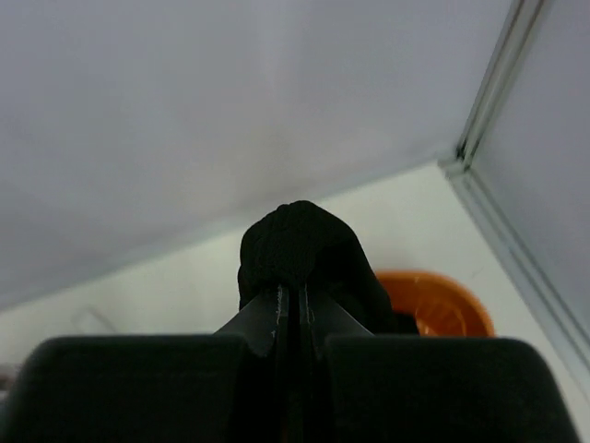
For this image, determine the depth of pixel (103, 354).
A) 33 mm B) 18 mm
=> A
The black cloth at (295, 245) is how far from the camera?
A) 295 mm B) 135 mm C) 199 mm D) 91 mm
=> B
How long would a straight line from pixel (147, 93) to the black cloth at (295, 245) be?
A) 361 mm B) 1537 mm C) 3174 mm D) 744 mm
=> A
